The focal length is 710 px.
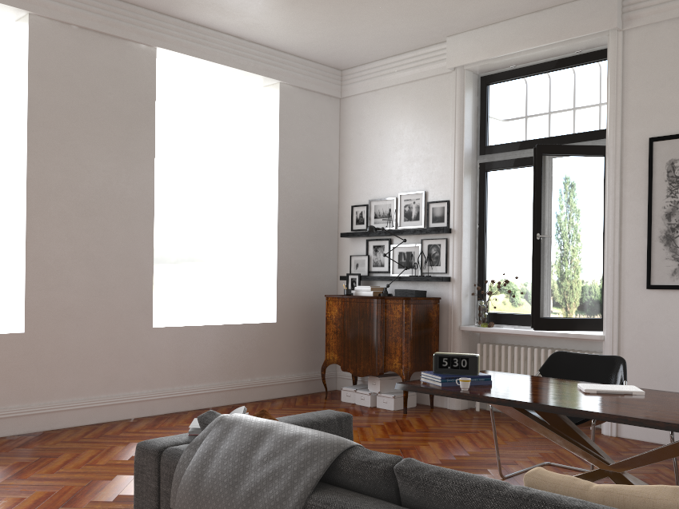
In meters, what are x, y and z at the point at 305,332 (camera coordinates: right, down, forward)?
(-0.40, 0.93, 8.49)

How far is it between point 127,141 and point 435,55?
11.4ft

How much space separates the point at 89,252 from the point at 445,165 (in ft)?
12.6

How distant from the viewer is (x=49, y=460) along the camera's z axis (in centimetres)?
513

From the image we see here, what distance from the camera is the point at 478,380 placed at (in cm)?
427

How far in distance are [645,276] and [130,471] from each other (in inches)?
181

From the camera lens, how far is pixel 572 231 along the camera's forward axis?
6.79m

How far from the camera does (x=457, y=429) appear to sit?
659cm

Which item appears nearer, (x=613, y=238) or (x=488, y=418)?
(x=613, y=238)

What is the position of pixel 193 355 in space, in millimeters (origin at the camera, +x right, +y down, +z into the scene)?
(-1525, 1050, 7300)

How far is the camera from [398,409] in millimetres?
7536

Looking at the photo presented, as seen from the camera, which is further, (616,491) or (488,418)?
(488,418)

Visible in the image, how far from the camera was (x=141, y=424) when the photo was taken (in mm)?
6478

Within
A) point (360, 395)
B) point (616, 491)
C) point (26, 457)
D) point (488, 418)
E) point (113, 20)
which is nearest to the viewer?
point (616, 491)

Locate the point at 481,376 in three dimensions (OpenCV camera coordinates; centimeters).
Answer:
(85, 74, 428)

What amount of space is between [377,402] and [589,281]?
8.22 feet

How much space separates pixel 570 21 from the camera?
6764 mm

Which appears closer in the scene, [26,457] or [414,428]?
[26,457]

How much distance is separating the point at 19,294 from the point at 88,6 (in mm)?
2689

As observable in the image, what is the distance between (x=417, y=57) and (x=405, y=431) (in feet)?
13.7

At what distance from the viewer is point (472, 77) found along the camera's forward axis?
781cm

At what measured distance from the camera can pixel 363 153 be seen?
28.5 ft

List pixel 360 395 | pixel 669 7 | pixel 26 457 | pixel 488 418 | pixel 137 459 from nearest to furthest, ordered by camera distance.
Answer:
pixel 137 459, pixel 26 457, pixel 669 7, pixel 488 418, pixel 360 395
